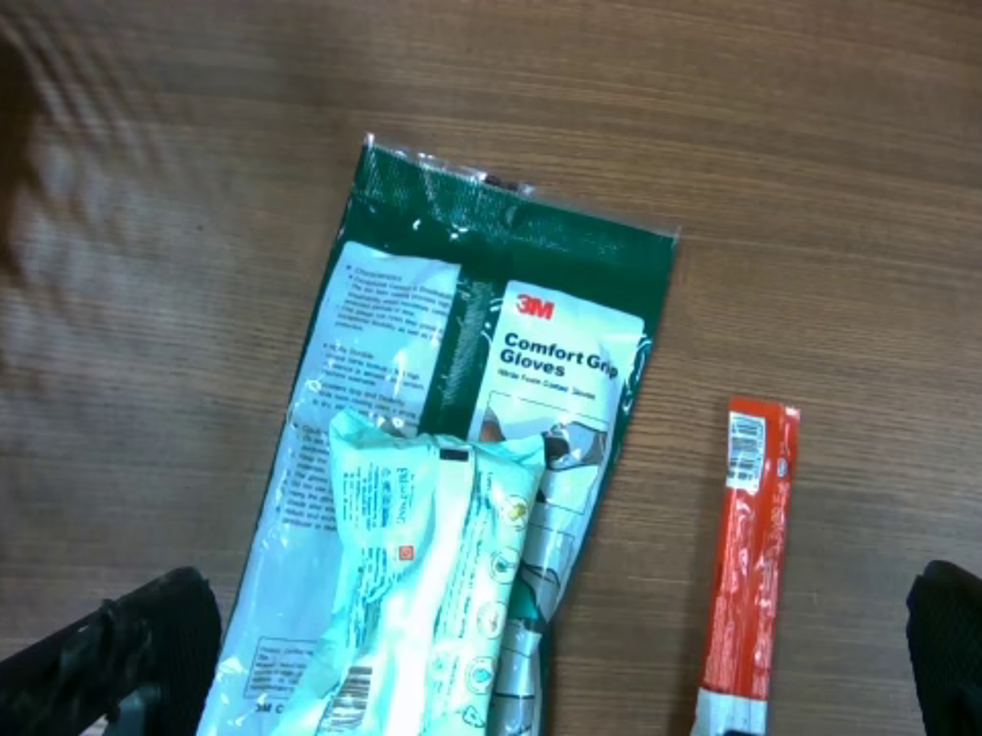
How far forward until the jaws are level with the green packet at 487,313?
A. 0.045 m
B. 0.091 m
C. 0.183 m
C. 0.183 m
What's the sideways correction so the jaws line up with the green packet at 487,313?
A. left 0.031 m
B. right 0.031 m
A. left 0.031 m
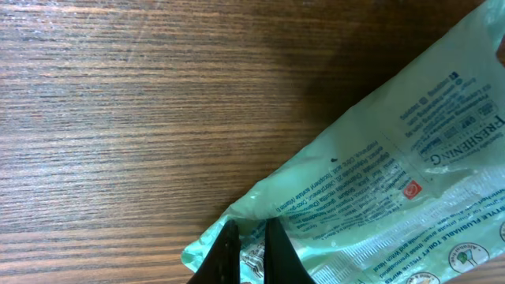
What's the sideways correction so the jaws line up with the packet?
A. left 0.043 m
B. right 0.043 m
B. right 0.043 m
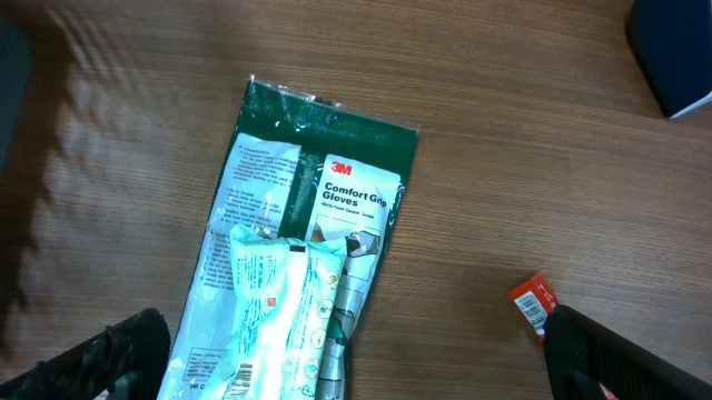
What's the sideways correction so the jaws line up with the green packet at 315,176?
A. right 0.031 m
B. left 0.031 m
B. left 0.031 m
